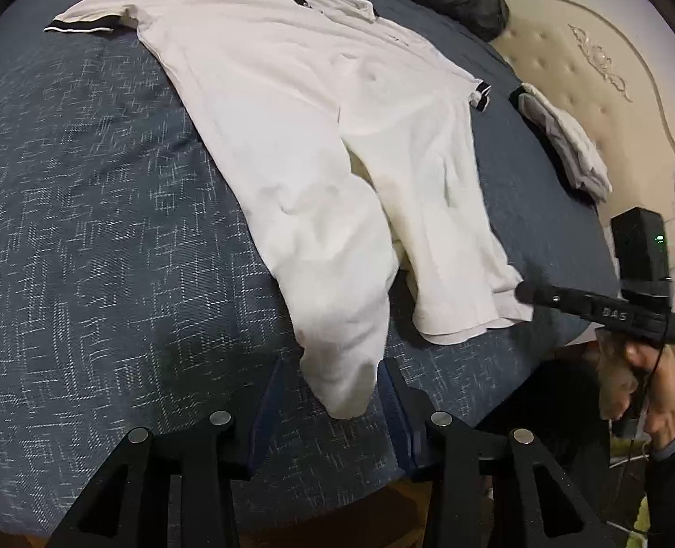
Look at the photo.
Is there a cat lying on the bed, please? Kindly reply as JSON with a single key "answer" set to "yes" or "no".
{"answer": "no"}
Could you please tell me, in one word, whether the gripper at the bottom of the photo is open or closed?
Open
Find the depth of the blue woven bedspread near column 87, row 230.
11.3 centimeters
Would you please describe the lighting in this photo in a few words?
Soft, fairly dim indoor lighting
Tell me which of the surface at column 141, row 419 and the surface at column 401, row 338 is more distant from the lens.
The surface at column 401, row 338
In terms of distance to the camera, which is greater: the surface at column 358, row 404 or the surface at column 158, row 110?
The surface at column 158, row 110
